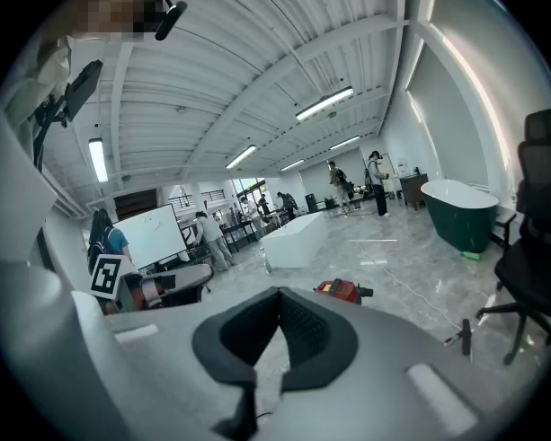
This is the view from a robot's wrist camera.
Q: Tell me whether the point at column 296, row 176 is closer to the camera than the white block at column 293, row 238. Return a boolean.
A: False
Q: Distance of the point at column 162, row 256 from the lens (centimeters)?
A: The camera is 193.3 cm from the point at column 162, row 256.
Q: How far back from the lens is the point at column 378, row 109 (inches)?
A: About 111.5 in.
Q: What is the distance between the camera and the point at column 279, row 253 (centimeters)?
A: Estimated at 217.5 cm.
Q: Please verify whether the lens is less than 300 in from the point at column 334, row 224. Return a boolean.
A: True
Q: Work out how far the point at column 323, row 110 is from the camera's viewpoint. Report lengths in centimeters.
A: Approximately 267.0 cm.
